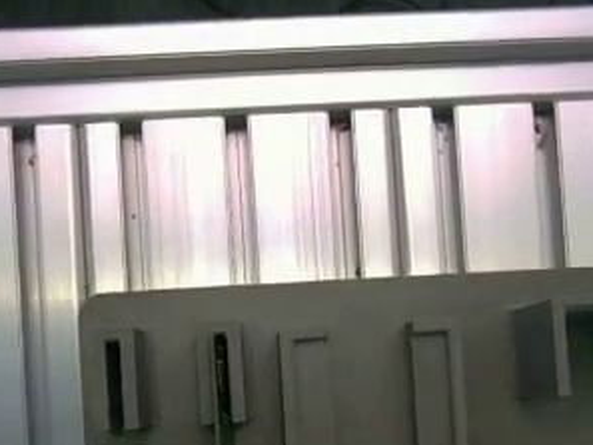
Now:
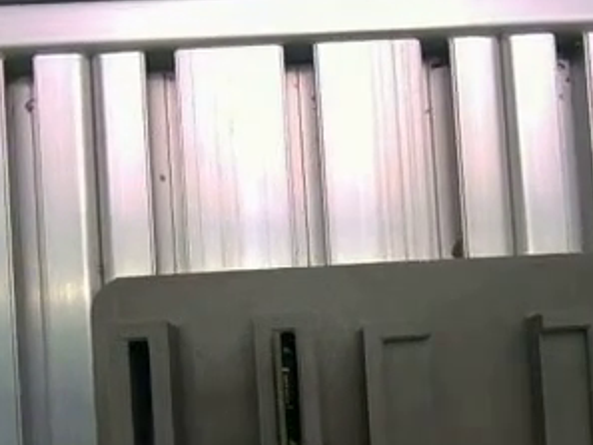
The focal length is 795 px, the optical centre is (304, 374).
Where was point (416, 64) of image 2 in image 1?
[325, 130]
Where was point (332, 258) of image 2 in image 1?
[259, 275]
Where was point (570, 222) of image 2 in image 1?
[441, 249]
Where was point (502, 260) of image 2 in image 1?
[383, 280]
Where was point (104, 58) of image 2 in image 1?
[89, 127]
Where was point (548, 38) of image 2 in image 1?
[426, 111]
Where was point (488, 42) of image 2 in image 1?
[381, 114]
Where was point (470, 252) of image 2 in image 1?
[365, 270]
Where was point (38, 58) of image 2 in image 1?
[39, 127]
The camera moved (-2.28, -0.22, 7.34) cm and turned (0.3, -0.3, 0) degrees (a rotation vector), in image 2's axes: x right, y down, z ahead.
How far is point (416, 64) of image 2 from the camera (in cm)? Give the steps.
In image 1: (325, 130)
Lens distortion: small
With the camera's turn undone = (325, 130) rotated by (-0.3, 0.3, 0) degrees = (329, 135)
Parallax in x = 329 − 416 = -87 px
Pixels from centre = 329 − 304 = 25 px
Depth = (focal length × move right − pixels from centre × move ahead) ÷ parallax = (795 × (-2.28) − 25 × 7.34) ÷ (-87) = (-1812.6 − 183.5) ÷ (-87) = -1996.1 ÷ (-87) = 22.9 cm
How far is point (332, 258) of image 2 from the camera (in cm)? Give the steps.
In image 1: (259, 275)
Lens distortion: small
With the camera's turn undone = (259, 275) rotated by (-0.3, 0.3, 0) degrees = (263, 279)
Parallax in x = 263 − 332 = -69 px
Pixels from centre = 263 − 304 = -41 px
Depth = (focal length × move right − pixels from centre × move ahead) ÷ parallax = (795 × (-2.28) − (-41) × 7.34) ÷ (-69) = (-1812.6 − (-300.94)) ÷ (-69) = -1511.66 ÷ (-69) = 21.9 cm
